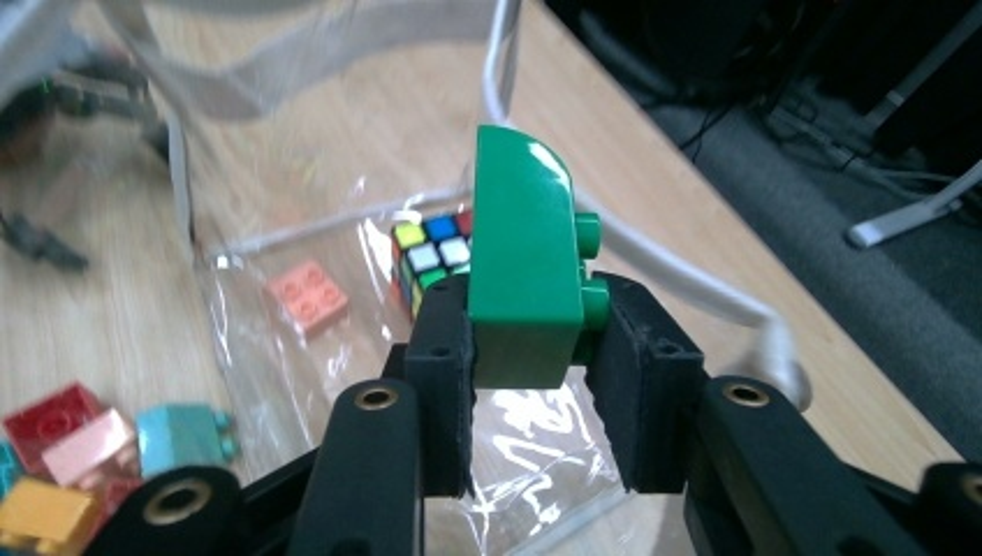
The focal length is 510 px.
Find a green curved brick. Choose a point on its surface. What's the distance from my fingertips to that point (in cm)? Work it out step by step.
Where the fingertips would meet: pixel (530, 307), depth: about 11.2 cm
Green curved brick: pixel (536, 304), depth: about 8.6 cm
Ahead = object depth - fingertip depth = 8.6 - 11.2 = -2.6 cm
Right of the fingertips: about -0.1 cm
Down from the fingertips: about -0.2 cm
Straight-line distance = sqrt(ahead^2 + right^2 + down^2) = sqrt((-2.6)^2 + (-0.1)^2 + (-0.2)^2) = 2.6 cm
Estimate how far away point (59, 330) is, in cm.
28.1
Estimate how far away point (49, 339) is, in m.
0.277
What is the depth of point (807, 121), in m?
1.693
